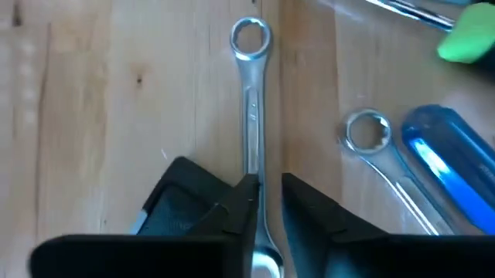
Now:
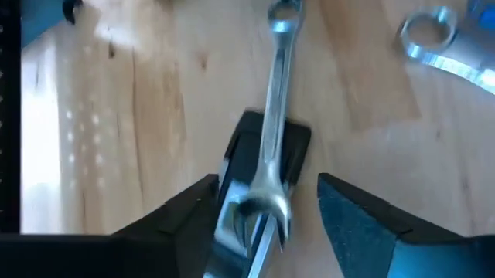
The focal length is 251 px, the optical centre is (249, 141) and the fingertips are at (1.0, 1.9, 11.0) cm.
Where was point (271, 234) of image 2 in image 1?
out of view
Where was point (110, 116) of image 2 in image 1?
[6, 104]
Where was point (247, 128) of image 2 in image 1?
[177, 179]
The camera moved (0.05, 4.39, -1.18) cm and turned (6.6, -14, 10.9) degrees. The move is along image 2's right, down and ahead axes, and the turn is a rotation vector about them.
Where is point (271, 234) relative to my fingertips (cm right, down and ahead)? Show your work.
In image 1: out of view, so can't triangulate
Estimated depth ~ 12.3 cm
Right of the camera = (x - centre x) * depth / focal length = (271 - 249) * 12.3 / 251 = 1.1 cm
Down from the camera = (y - centre y) * depth / focal length = (234 - 141) * 12.3 / 251 = 4.6 cm
From the fingertips = (right, down, depth) - fingertips = (1.1, 4.6, 12.3) - (1.0, 1.9, 11.0) = (0.1, 2.7, 1.3) cm
Would the fingertips close on that exact spot? no
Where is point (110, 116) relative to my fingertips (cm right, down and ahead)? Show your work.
In image 1: (6, 104)
Lens distortion: small
Without the rotation = (6, 104) rotated by (-6.6, 14, -10.9) degrees = (104, 170)
Shift in y = 170 - 116 = 54 px
Pixels from centre = 170 - 141 = 29 px
Depth = (focal length * move down - pixels from centre * move ahead) / shift = (251 * 4.39 - 29 * (-1.18)) / 54 = (1101.89 - (-34.22)) / 54 = 1136.11 / 54 = 21.0 cm
Right of the camera = (x - centre x) * depth / focal length = (110 - 249) * 21.0 / 251 = -11.6 cm
Down from the camera = (y - centre y) * depth / focal length = (116 - 141) * 21.0 / 251 = -2.1 cm
From the fingertips = (right, down, depth) - fingertips = (-11.6, -2.1, 21.0) - (1.0, 1.9, 11.0) = (-12.6, -4.0, 10.0) cm
Would the fingertips close on that exact spot? no
